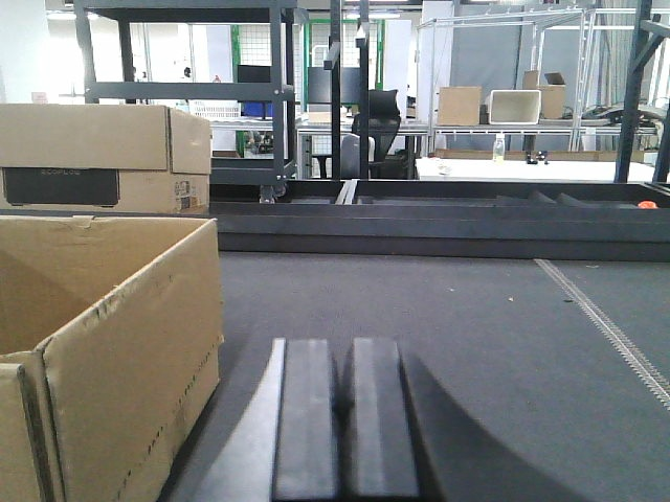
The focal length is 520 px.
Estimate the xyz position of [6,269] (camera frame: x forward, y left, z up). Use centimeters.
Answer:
(62.8, 39.6, -4.4)

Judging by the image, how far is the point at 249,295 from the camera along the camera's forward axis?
2.804 ft

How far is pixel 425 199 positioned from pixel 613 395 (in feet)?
4.193

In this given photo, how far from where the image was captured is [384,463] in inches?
2.84

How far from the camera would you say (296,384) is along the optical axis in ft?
0.293

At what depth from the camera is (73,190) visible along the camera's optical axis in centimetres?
108.2

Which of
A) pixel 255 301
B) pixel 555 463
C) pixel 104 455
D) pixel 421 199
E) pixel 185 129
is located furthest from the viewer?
pixel 421 199

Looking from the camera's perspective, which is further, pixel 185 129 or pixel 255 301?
pixel 185 129

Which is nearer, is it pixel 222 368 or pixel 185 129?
pixel 222 368

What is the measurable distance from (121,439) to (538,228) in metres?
0.860

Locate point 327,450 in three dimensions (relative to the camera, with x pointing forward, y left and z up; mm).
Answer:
(74, 1, -31)

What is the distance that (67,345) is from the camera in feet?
0.959

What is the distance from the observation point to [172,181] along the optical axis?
1.089 m

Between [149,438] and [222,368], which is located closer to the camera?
[149,438]

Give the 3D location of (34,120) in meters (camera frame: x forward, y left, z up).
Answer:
(1.050, 0.607, 0.228)

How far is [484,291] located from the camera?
34.30 inches

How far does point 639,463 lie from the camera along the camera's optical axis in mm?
478

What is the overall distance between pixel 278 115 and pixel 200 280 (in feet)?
4.077

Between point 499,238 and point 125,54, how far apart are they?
1648 millimetres

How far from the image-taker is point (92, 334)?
318 millimetres

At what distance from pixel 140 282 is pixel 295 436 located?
333 millimetres

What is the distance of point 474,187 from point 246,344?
134.5cm

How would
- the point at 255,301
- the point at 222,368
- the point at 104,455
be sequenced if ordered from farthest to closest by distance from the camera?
the point at 255,301 > the point at 222,368 > the point at 104,455
